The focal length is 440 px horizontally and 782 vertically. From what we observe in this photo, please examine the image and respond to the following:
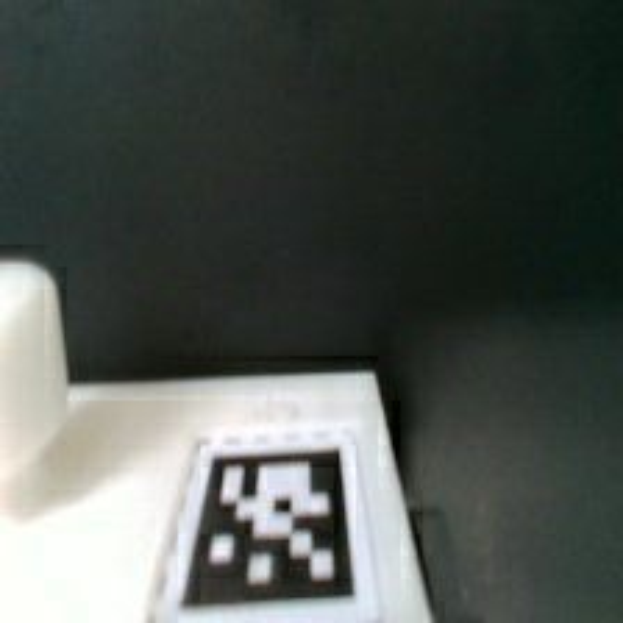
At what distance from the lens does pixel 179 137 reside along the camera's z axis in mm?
91

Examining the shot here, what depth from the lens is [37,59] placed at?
0.09 metres

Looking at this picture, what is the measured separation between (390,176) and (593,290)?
0.156ft

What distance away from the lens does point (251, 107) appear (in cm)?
9.0

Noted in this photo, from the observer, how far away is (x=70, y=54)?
8.7cm

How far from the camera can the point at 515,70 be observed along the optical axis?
8.9 cm

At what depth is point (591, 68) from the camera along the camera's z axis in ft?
0.29

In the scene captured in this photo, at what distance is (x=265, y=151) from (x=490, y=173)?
4.7cm

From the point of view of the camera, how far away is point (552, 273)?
0.10 m

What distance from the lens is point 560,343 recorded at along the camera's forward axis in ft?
0.33

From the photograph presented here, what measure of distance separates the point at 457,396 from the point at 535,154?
0.110ft

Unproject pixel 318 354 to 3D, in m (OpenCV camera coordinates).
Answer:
(0.001, 0.006, 0.098)

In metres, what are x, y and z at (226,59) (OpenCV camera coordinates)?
(-0.018, -0.028, 0.088)

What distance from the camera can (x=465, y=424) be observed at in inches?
4.01

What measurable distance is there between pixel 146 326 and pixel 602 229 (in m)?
0.10

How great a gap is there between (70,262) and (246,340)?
0.126 feet

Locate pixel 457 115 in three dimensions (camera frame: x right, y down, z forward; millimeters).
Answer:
(29, -22, 90)

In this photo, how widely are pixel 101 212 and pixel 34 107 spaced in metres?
0.02
